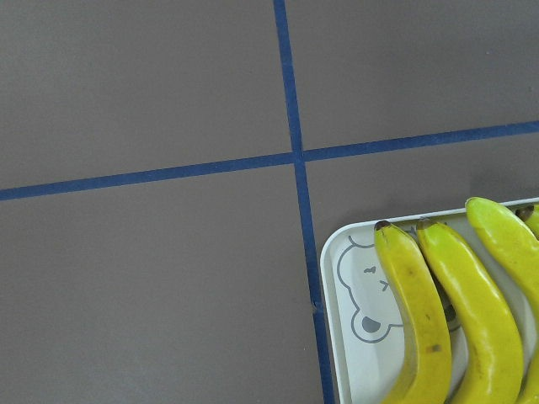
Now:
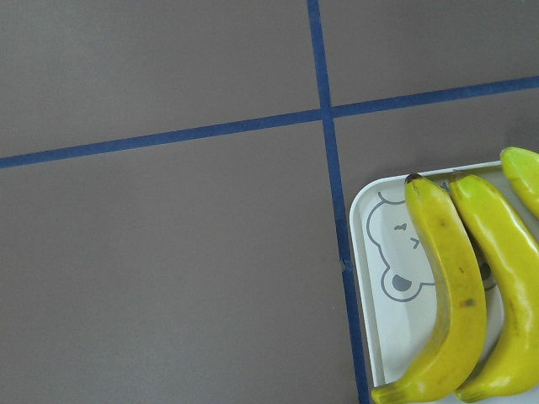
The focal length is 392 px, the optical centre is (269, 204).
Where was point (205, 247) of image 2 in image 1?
[175, 290]
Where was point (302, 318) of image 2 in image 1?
[273, 360]
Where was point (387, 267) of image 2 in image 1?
[357, 309]
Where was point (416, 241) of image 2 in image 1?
[385, 284]
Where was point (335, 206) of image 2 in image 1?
[306, 248]
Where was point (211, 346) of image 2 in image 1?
[181, 389]
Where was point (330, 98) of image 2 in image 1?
[302, 142]
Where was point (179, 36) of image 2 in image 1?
[149, 75]
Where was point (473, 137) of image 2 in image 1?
[440, 183]
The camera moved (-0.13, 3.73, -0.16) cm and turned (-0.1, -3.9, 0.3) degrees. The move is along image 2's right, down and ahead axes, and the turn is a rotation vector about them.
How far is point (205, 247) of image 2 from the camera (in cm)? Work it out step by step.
In image 1: (175, 290)
Lens distortion: small
Corrected for the turn = (175, 290) rotated by (0.1, 3.9, -0.3) degrees = (203, 289)
Parallax in y = 289 − 247 = 42 px
Pixels from centre = 289 − 204 = 85 px
Depth = (focal length × move down − pixels from centre × move ahead) ÷ parallax = (392 × 3.73 − 85 × (-0.16)) ÷ 42 = (1462.16 − (-13.6)) ÷ 42 = 1475.76 ÷ 42 = 35.1 cm
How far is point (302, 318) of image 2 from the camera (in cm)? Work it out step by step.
In image 1: (273, 360)
Lens distortion: small
Corrected for the turn = (273, 360) rotated by (0.1, 3.9, -0.3) degrees = (301, 360)
Parallax in y = 360 − 318 = 42 px
Pixels from centre = 360 − 204 = 156 px
Depth = (focal length × move down − pixels from centre × move ahead) ÷ parallax = (392 × 3.73 − 156 × (-0.16)) ÷ 42 = (1462.16 − (-24.96)) ÷ 42 = 1487.12 ÷ 42 = 35.4 cm
